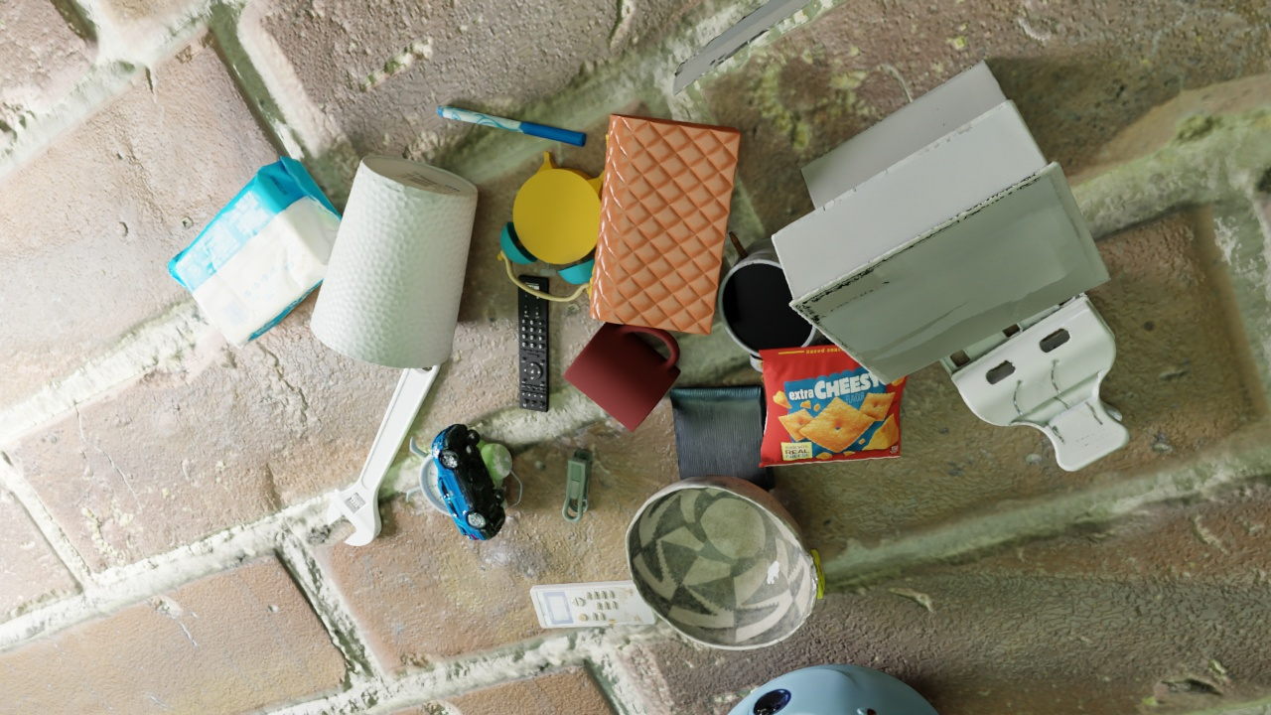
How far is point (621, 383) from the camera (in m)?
0.80
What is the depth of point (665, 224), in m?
0.75
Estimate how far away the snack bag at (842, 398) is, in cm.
79.5
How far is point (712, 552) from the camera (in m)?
0.81
